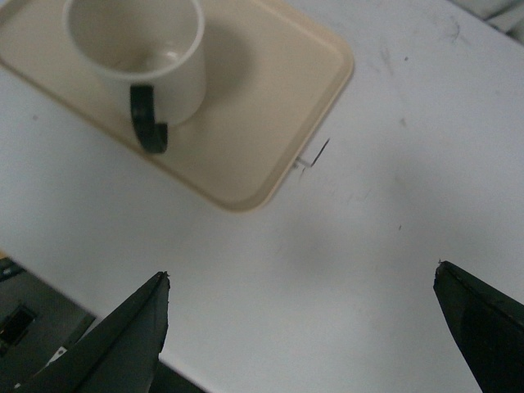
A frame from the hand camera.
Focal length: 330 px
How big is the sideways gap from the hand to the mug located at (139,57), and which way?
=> 12.9 cm to the left
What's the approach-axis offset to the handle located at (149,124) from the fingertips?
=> 15.2 cm
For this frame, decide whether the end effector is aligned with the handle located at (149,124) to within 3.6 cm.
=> nope
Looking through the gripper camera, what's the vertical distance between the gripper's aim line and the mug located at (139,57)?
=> 3.2 cm up
